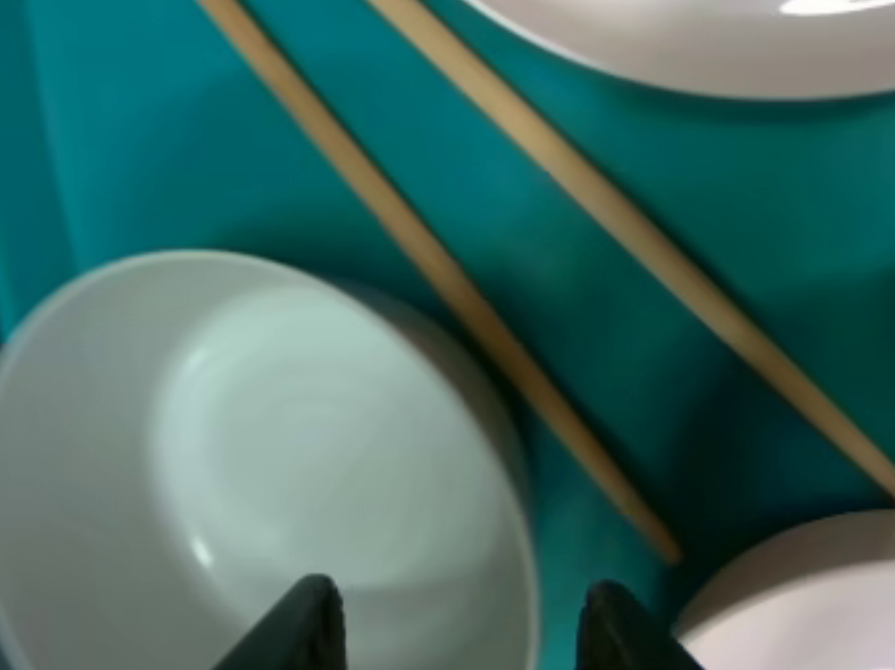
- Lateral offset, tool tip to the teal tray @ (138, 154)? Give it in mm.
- 77mm to the left, approximately.
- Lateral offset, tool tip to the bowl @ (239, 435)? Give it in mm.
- 52mm to the left, approximately.
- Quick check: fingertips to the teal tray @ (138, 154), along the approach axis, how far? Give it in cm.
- The teal tray @ (138, 154): 13.1cm.
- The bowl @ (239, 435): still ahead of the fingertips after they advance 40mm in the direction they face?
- yep
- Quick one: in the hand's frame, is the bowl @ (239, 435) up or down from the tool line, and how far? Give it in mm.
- Go 43mm down.
